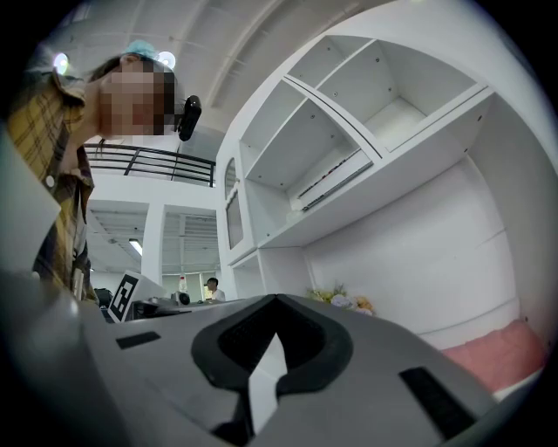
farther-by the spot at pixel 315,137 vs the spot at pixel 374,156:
0.240 m
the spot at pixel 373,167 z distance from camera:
0.182 m
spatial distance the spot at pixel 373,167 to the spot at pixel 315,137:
0.323 m
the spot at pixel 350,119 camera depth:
0.203 m
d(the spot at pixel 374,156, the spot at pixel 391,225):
0.256 m
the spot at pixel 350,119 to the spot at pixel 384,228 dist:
0.316 m
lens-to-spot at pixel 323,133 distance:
0.405 m
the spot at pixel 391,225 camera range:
0.324 m
